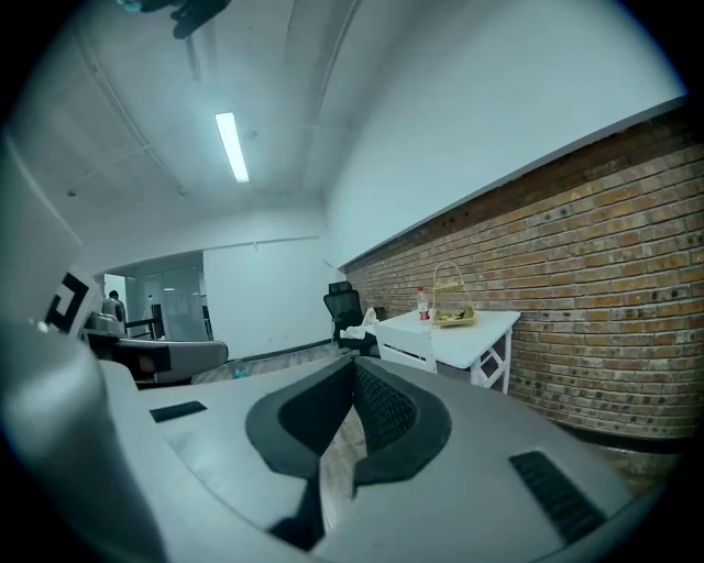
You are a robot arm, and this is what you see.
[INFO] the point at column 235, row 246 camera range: 2.6 m.
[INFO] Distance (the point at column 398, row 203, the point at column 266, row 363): 2.9 m.
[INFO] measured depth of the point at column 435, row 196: 0.9 m.
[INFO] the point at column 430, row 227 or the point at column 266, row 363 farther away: The point at column 266, row 363.
